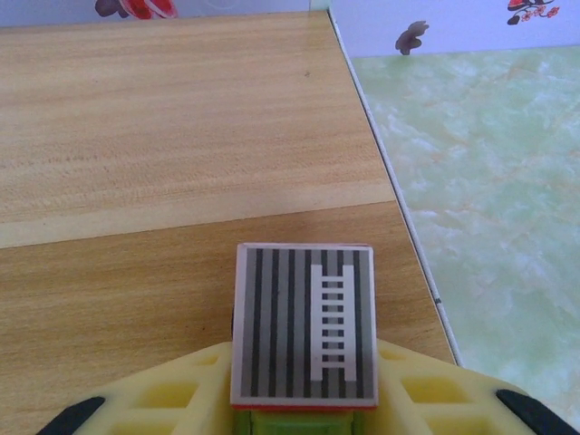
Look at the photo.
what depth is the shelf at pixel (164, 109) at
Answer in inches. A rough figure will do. 6 in.
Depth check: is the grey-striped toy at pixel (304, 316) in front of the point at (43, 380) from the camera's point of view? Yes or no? Yes.
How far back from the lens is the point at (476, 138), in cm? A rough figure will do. 36 cm.
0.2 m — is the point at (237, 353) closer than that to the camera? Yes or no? Yes.
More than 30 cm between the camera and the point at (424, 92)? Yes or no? Yes.
